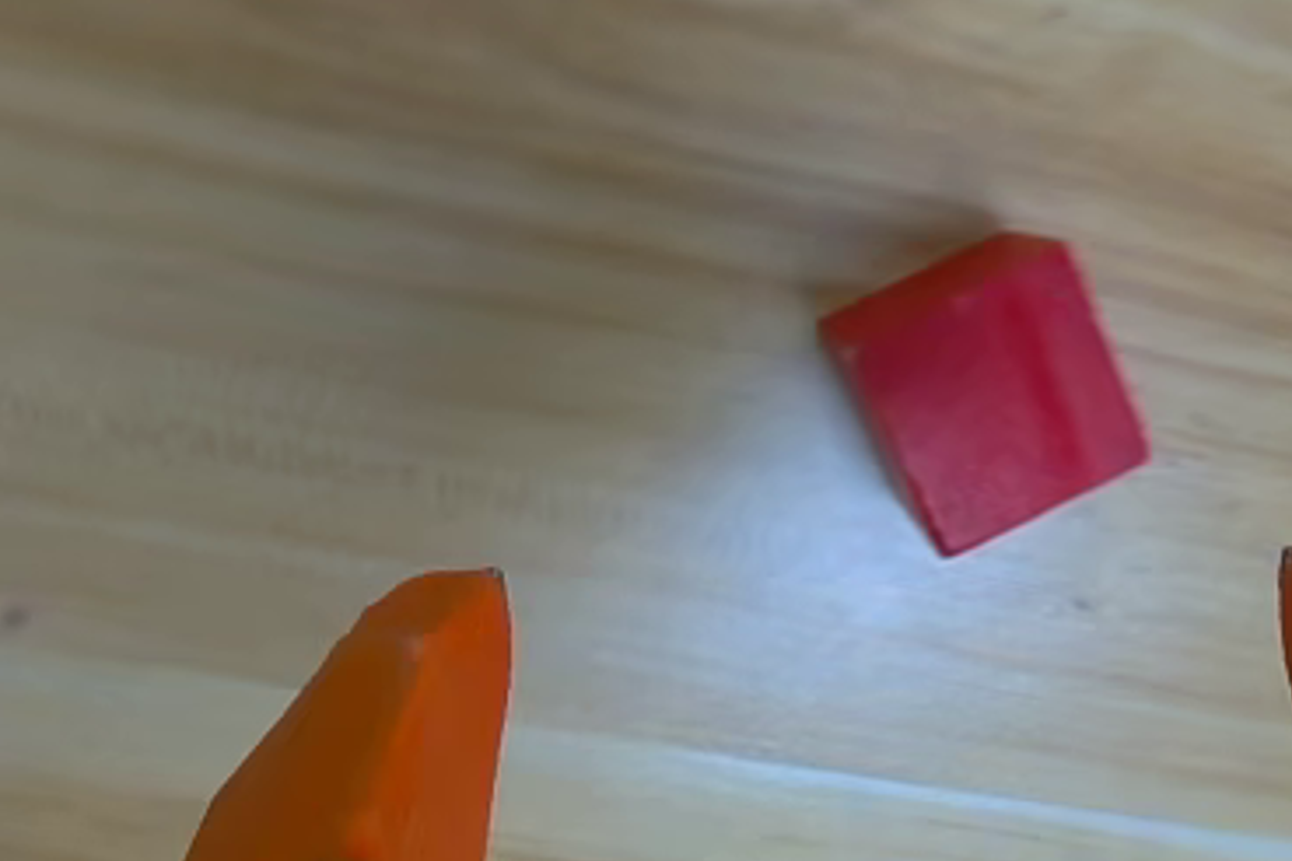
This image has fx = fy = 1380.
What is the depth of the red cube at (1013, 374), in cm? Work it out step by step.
Real size ~ 4.1 cm
Edges: (879, 442), (1101, 331)
Size in pixels = sqrt((1101 - 879)**2 + (442 - 331)**2) = 248 px
Distance = focal length * real size / size in pixels = 1380 * 4.1 / 248 = 22.8 cm
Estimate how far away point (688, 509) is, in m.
0.264
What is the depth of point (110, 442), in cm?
24.7
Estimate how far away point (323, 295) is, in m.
0.246
